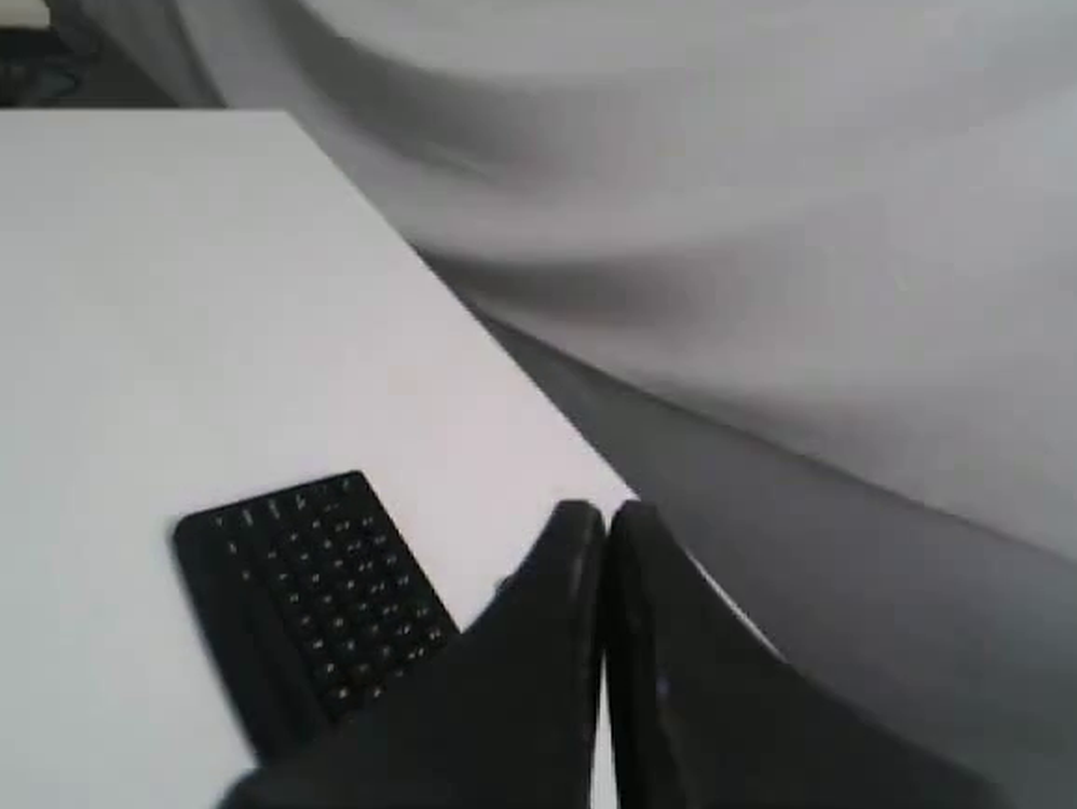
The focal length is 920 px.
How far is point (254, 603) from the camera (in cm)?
61.2
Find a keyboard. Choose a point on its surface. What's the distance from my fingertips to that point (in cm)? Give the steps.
Where the fingertips would meet: at (606, 617), depth ≈ 12.0 cm
Keyboard: at (321, 610), depth ≈ 62.4 cm
Ahead = object depth - fingertip depth = 62.4 - 12.0 = 50.4 cm
Right of the fingertips ≈ -18.6 cm
Down from the fingertips ≈ 13.6 cm
Total distance = sqrt(ahead^2 + right^2 + down^2) = sqrt(50.4^2 + (-18.6)^2 + 13.6^2) = 55.4 cm
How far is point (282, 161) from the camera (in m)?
1.070
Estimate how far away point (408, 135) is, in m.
1.121
